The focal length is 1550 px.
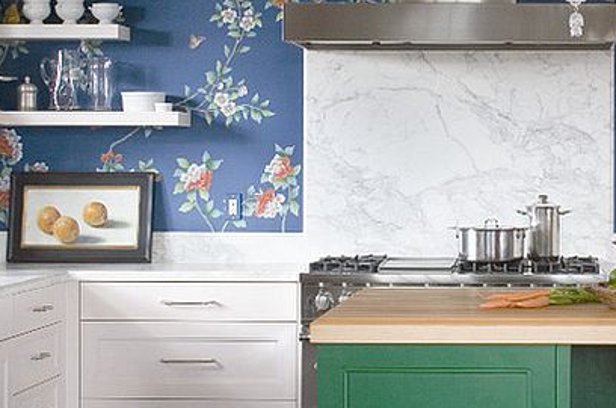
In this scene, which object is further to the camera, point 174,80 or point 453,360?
point 174,80

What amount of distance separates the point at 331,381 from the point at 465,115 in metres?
2.82

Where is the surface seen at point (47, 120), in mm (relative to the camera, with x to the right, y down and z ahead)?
(-1045, -337, 6341)

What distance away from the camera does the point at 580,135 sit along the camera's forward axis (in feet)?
20.5

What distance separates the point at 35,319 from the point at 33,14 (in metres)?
1.46

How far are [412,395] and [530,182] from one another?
277 cm

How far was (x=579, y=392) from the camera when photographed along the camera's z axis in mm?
3897

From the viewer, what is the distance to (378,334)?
11.9 feet

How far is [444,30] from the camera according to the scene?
571cm

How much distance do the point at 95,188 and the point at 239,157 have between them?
60 cm

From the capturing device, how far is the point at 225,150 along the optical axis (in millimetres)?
6435

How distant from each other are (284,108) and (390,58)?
48cm

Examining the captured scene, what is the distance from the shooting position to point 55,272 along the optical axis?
5.85 meters

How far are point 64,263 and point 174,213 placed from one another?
1.61 feet

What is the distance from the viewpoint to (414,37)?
5722 millimetres

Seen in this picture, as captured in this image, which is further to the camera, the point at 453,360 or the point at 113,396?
the point at 113,396

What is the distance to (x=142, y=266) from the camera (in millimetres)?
6178

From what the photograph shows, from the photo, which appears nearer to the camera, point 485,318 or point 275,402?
point 485,318

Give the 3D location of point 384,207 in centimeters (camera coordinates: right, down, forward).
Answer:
(31, 2, 635)

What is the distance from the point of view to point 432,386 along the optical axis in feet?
11.9

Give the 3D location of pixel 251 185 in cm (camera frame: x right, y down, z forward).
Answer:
(-23, -8, 643)
